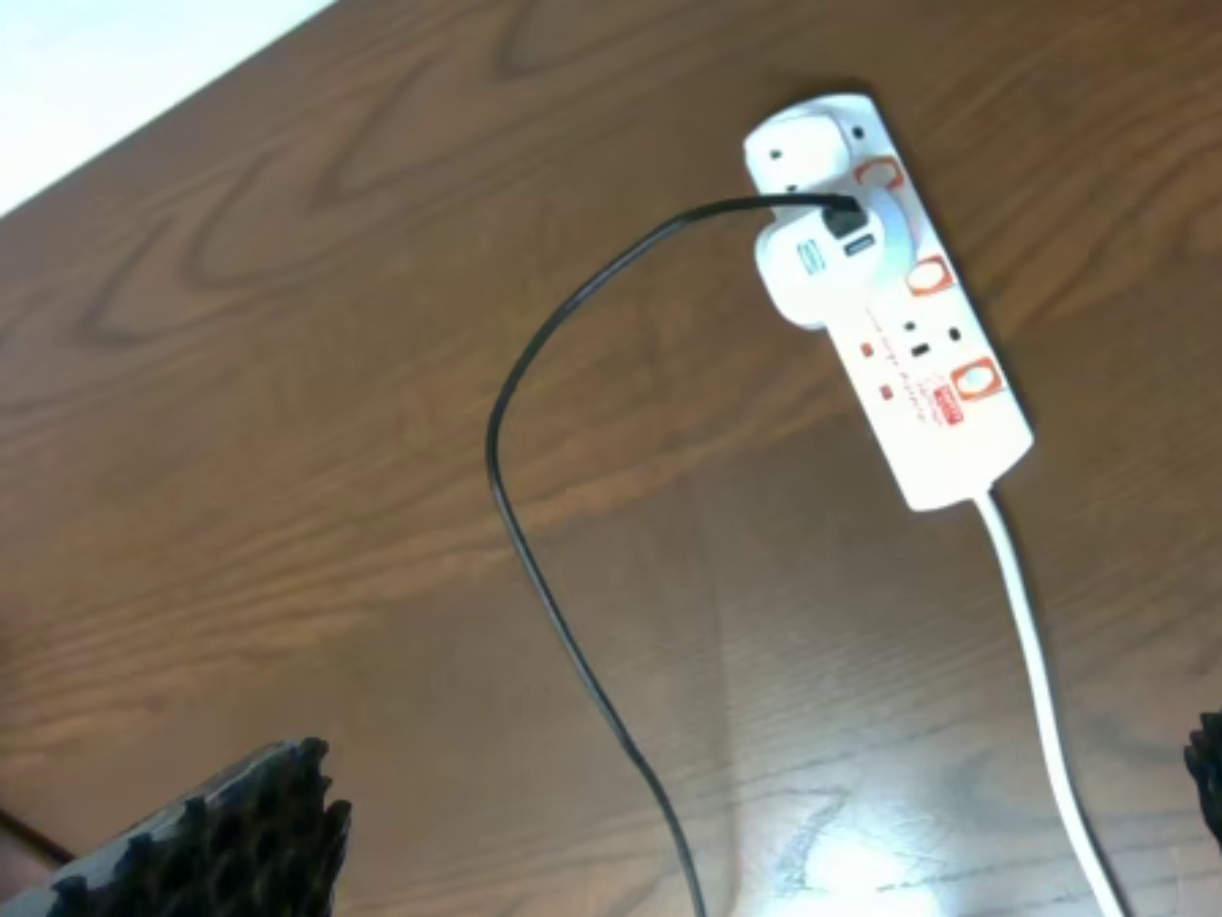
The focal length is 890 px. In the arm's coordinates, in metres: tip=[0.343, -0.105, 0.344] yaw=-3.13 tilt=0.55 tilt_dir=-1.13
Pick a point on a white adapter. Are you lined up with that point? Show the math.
White adapter: pixel (858, 273)
Spot straight below the gripper: (909, 580)
Error right in the image ≈ -0.017 m
Error up in the image ≈ 0.137 m
Image right, in the arm's axes = (cos(yaw), sin(yaw)) = (cos(-3.13), sin(-3.13)) = (-1.000, -0.012)
Image up, in the arm's axes = (-sin(yaw), cos(yaw)) = (0.012, -1.000)
Move = error right × image right + error up × image up = -0.017 × (-1.000, -0.012) + 0.137 × (0.012, -1.000) = (0.019, -0.137) m
Goal = tip + move = (0.343, -0.105) + (0.019, -0.137) = (0.362, -0.242) m
Length of the move = √(0.019² + (-0.137)²) = 0.138 m
Lined up (within 0.02 m)? 0.138 ≥ 0.02, so no
